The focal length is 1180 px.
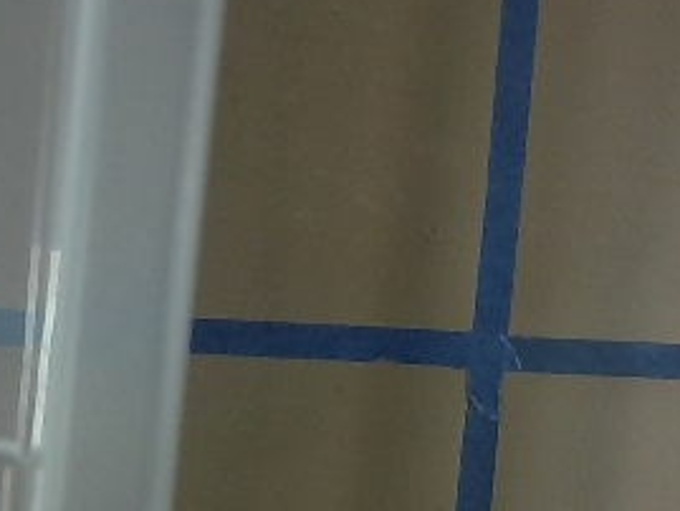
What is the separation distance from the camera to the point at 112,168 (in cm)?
30.8

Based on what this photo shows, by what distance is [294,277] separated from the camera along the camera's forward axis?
0.32 meters

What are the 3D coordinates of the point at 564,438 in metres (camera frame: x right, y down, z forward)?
(0.063, 0.051, 0.333)

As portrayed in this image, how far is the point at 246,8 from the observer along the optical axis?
1.009 ft

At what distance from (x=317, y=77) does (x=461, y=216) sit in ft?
0.18

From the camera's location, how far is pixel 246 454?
1.059 ft

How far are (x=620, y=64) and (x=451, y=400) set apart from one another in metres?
0.10

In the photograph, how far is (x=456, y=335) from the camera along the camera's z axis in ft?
1.07

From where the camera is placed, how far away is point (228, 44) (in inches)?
12.14

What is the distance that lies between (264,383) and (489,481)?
70mm

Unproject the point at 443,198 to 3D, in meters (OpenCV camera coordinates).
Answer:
(0.028, -0.015, 0.320)

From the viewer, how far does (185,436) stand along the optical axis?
12.60 inches

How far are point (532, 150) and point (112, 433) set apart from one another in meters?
0.14

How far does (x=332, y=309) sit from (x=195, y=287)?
0.04 metres

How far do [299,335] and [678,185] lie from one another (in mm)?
110

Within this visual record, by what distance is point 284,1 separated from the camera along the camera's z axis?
1.012ft

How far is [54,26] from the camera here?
0.30m

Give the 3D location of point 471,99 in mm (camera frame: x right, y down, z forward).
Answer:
(35, -41, 318)
